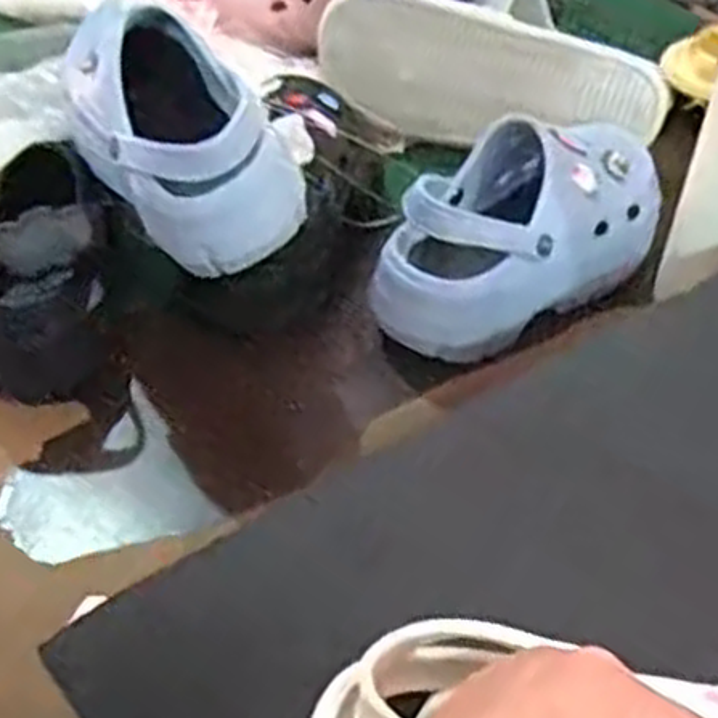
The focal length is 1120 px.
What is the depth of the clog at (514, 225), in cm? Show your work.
Edge pixels: (370, 308), (651, 155)
True size ≈ 22.7 cm
Size in the image = √((651 - 370)² + (308 - 155)²) = 320 px
Distance = focal length × true size / size in the image = 1120 × 22.7 / 320 = 79.5 cm
